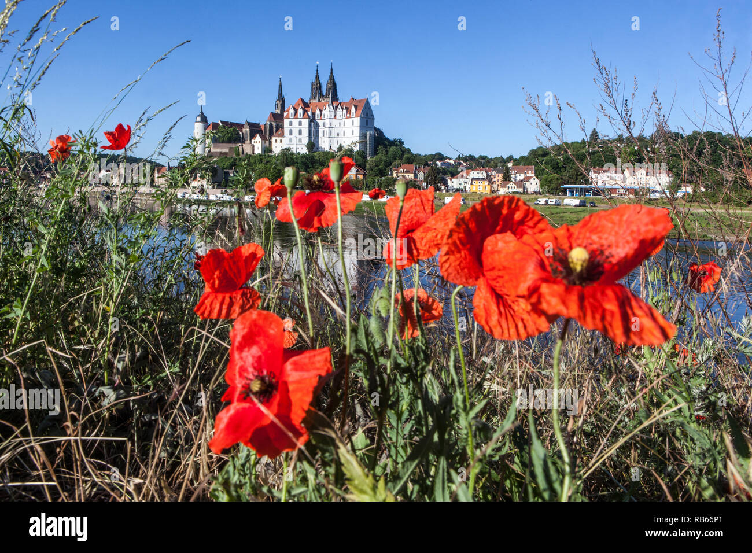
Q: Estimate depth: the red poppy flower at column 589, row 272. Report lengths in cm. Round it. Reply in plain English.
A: The camera is separated from the red poppy flower at column 589, row 272 by 26 cm.
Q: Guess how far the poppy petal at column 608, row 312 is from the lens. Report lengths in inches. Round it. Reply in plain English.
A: The poppy petal at column 608, row 312 has a depth from the camera of 10 in.
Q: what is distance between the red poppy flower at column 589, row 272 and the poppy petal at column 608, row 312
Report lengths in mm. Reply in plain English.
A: The 3D distance between the red poppy flower at column 589, row 272 and the poppy petal at column 608, row 312 comes to 26 mm.
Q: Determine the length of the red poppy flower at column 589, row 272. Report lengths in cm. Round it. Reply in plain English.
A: The estimate for the length of the red poppy flower at column 589, row 272 is 9 cm.
